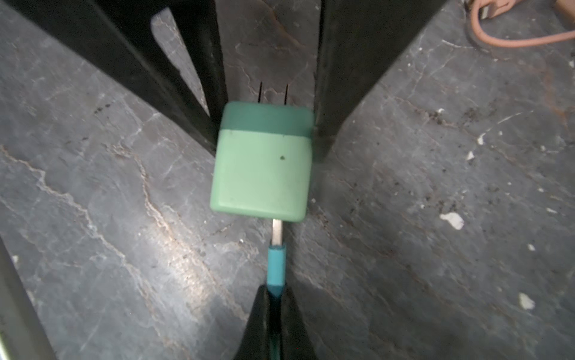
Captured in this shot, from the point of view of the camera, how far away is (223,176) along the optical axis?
0.08 metres

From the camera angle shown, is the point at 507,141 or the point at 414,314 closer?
the point at 414,314

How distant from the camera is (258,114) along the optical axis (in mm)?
85

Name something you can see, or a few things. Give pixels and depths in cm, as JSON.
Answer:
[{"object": "teal USB plug", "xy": [276, 264], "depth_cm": 8.6}, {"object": "green adapter", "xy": [262, 168], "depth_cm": 8.1}]

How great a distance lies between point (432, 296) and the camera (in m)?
0.10

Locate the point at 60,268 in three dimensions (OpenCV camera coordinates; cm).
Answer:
(-10.2, 3.9, 9.5)

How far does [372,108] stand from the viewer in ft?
0.40

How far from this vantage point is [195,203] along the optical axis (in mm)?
104

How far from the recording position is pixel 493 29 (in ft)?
0.45

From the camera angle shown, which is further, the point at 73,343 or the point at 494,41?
the point at 494,41

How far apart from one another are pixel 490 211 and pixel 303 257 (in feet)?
0.36

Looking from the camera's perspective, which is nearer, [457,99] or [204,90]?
[204,90]

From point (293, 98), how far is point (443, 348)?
0.14 metres

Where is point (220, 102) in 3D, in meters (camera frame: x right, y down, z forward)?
(-0.025, -0.033, 0.091)

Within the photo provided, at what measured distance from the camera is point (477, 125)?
0.403 feet

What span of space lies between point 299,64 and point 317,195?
0.248 feet

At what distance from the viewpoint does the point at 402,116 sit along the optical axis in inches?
4.76

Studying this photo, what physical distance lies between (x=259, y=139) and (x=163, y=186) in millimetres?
59
